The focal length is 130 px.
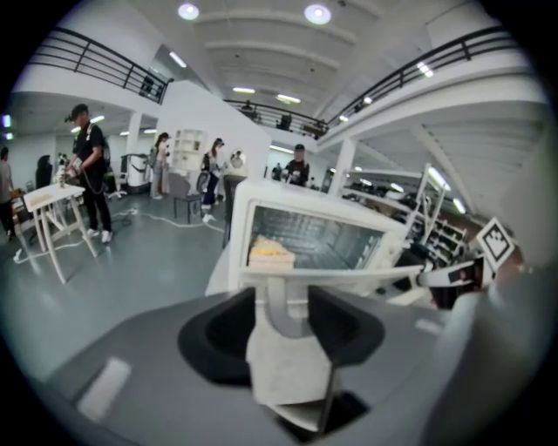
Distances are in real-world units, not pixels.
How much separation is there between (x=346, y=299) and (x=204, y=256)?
1654 mm

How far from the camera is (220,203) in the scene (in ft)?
10.031

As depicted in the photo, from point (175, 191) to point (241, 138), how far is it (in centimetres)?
236.5

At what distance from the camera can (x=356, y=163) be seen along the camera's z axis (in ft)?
13.258

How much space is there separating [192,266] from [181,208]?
1669mm

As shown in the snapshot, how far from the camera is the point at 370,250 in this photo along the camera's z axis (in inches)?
11.98

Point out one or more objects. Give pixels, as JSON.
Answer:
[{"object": "door handle", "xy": [282, 300]}]

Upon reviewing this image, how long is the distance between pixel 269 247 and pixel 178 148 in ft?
13.892

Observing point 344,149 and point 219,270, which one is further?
point 344,149

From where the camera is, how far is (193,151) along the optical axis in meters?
2.885

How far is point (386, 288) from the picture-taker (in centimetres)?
43.3

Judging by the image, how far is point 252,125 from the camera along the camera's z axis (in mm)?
3000

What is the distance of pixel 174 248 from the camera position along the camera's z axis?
4.382ft

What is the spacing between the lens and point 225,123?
2.798 m

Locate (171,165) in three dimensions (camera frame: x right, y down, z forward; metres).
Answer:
(-2.991, -1.613, 2.859)

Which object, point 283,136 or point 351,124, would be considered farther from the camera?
point 283,136

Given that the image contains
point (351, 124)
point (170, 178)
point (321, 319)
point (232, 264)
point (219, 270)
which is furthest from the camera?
point (351, 124)

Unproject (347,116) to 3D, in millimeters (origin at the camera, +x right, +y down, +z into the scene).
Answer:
(2118, -3350, 3117)
